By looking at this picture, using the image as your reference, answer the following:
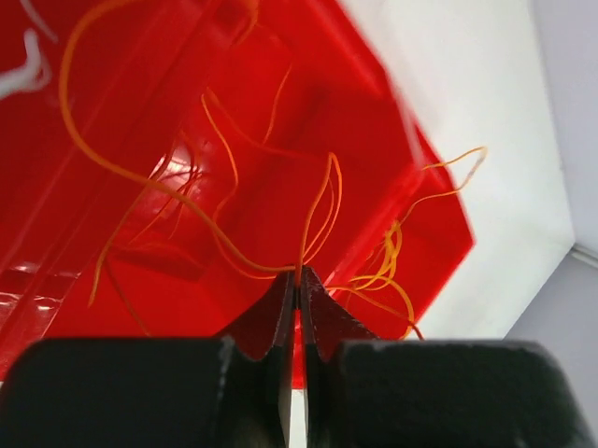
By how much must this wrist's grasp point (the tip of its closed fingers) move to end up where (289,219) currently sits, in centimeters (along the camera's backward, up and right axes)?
(-6.0, 2.3, -0.5)

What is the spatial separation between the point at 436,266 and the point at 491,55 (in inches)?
7.14

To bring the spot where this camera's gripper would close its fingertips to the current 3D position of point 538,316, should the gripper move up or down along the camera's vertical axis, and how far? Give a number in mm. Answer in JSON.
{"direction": "down", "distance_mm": 192}

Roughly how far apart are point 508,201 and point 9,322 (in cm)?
51.0

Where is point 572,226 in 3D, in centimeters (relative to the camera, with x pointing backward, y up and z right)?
(-72.8, 0.7, 54.3)

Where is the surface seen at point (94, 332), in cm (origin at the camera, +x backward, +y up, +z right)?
(-16.6, -4.7, -9.5)

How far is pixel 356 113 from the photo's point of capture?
0.658 feet

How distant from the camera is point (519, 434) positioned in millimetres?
28

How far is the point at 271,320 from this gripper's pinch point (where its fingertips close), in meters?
0.062

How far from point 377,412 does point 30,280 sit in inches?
4.27

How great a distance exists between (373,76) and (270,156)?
2.87 inches

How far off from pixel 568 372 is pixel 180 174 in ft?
3.179

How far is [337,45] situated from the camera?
167mm

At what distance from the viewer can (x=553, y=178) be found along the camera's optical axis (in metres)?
0.529

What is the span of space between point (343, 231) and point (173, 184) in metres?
0.092

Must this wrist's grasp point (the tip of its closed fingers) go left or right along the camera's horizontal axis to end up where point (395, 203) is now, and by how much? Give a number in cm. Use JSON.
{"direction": "right", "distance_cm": 4.8}

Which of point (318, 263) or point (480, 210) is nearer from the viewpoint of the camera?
point (318, 263)

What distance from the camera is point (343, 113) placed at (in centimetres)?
20.6

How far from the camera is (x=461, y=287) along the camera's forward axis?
0.518 metres

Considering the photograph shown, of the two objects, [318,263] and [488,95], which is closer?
[318,263]

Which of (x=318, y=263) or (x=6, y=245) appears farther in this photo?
(x=318, y=263)

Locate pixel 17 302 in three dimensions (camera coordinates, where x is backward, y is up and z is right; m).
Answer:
(-0.101, -0.020, -0.079)

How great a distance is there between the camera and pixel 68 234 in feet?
0.332

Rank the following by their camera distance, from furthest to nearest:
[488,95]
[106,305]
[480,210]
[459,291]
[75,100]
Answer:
1. [459,291]
2. [480,210]
3. [488,95]
4. [106,305]
5. [75,100]

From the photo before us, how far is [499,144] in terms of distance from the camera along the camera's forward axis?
381 millimetres

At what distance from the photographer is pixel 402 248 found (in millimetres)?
286

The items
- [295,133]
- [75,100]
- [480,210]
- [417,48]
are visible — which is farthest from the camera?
[480,210]
